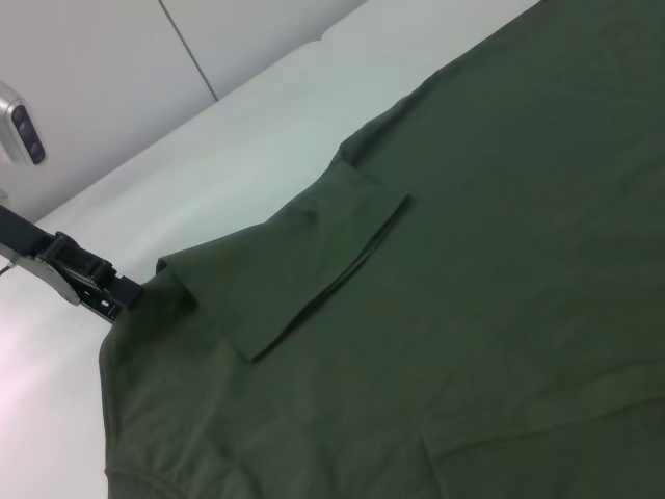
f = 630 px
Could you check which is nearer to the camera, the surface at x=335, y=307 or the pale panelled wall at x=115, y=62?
I'd say the surface at x=335, y=307.

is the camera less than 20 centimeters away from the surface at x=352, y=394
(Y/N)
N

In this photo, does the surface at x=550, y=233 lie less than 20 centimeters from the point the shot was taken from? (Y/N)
N

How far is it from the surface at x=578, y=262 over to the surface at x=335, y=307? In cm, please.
About 16.7 centimeters, straight-line.

